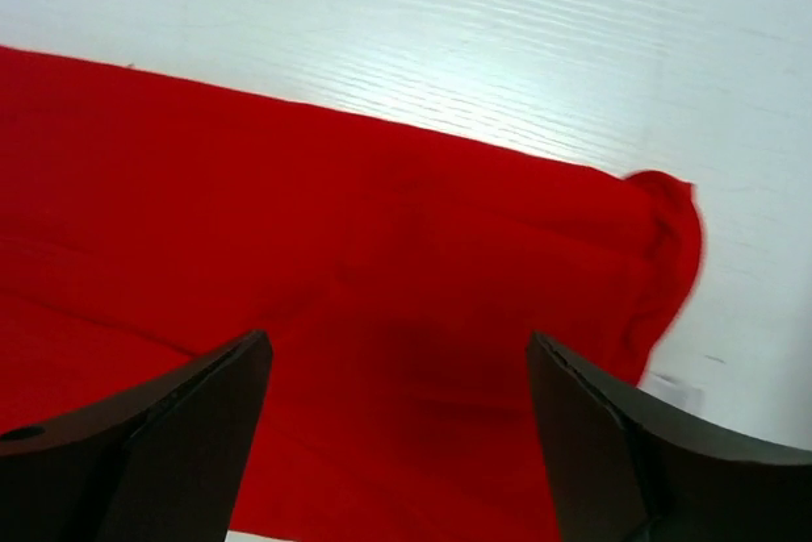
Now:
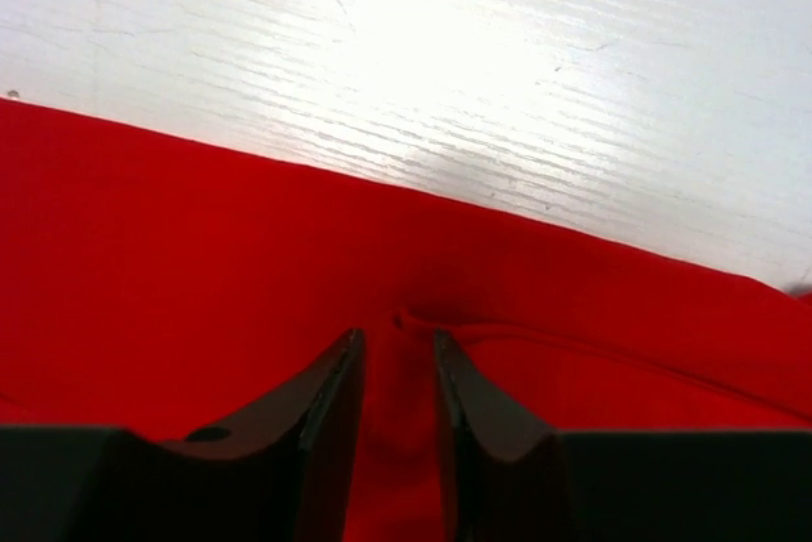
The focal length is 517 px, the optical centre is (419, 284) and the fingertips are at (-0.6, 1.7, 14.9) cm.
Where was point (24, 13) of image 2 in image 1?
[139, 16]
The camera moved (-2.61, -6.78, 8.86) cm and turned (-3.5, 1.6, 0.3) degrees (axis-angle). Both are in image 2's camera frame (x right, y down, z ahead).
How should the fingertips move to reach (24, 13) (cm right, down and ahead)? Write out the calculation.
In image 1: (139, 16)
Lens distortion: small
Without the rotation = (139, 16) rotated by (3.5, -1.6, -0.3) degrees = (108, -29)
Disparity in x = 108 − 24 = 84 px
Pixels from centre = 108 − 419 = -311 px
Depth = (focal length × move right − pixels from centre × move ahead) / disparity = (517 × (-2.61) − (-311) × 8.86) / 84 = (-1349.37 − (-2755.46)) / 84 = 1406.09 / 84 = 16.7 cm
Right of the camera ≈ -12.9 cm
Down from the camera ≈ -8.8 cm
From the fingertips = (right, down, depth) − fingertips = (-12.9, -8.8, 16.7) − (-0.6, 1.7, 14.9) = (-12.3, -10.5, 1.8) cm
Between the fingers? no
